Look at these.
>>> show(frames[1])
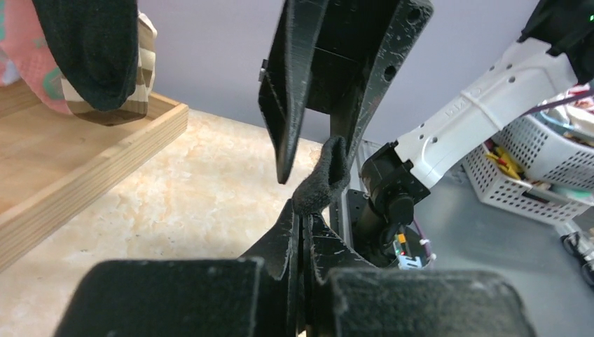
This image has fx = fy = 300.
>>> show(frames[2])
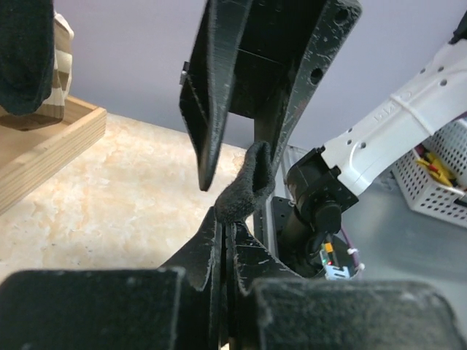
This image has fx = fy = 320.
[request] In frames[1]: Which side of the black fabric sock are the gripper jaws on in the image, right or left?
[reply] right
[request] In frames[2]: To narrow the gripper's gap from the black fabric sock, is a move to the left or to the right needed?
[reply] left
